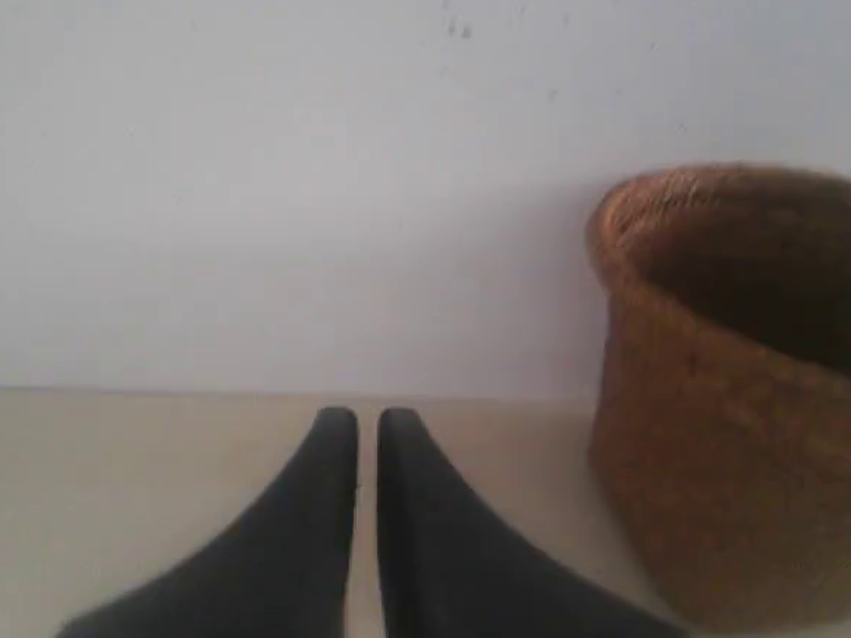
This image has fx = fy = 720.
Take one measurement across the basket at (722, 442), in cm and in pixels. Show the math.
Actual size ~ 30.1 cm
Edge pixels: (719, 165), (719, 629)
Size in pixels = 629 - 165 = 464 px
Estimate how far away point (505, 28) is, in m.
0.458
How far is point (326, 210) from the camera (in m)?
0.525
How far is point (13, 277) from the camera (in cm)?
56.1
